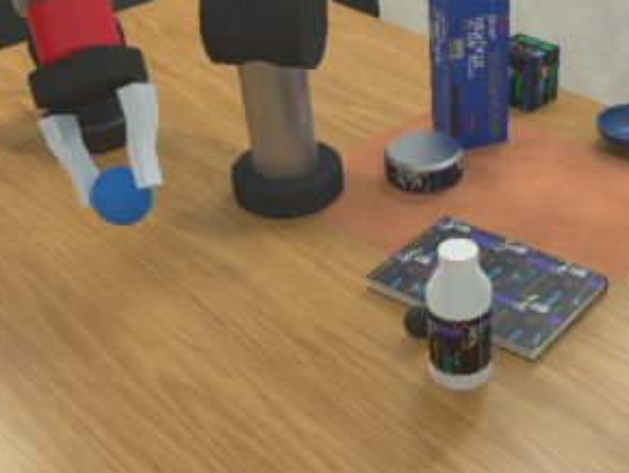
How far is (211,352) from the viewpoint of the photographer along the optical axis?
854 mm

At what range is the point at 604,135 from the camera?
1058 millimetres

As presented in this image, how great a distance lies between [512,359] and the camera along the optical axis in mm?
803

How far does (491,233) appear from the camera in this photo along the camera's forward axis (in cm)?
93.5

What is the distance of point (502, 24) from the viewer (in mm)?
1033

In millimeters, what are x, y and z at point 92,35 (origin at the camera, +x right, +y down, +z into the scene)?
(-151, -137, 702)

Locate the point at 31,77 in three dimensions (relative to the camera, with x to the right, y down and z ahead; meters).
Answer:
(-0.196, -0.110, 0.717)

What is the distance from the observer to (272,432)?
764mm

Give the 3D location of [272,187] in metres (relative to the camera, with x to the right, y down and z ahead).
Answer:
(-0.042, -0.049, 1.007)

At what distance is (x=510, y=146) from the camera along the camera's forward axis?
3.614 ft

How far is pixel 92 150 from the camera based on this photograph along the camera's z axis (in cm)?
117.4

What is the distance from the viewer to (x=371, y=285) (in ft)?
2.954
